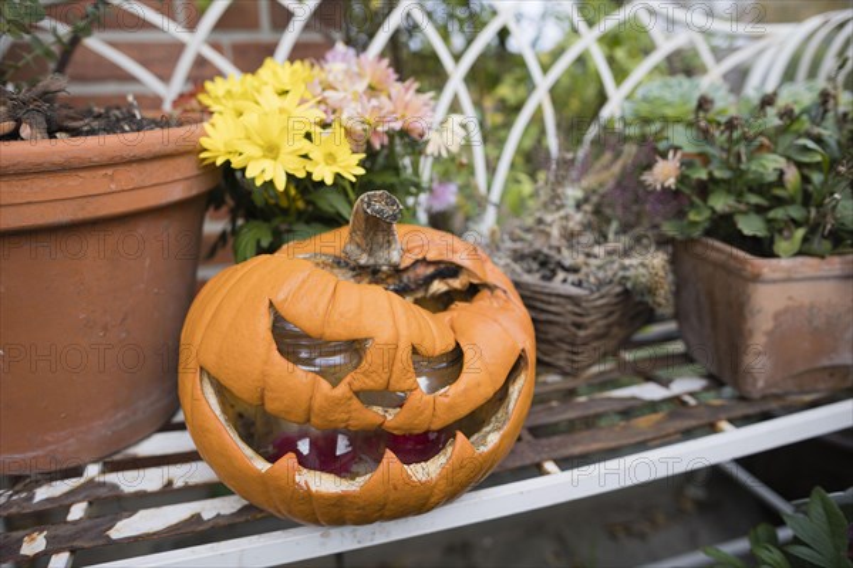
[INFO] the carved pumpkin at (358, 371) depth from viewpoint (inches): 27.6
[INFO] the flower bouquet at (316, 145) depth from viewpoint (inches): 30.5
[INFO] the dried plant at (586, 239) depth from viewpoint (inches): 37.5
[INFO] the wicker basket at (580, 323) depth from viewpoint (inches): 35.8
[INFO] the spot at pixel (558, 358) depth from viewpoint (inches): 37.2
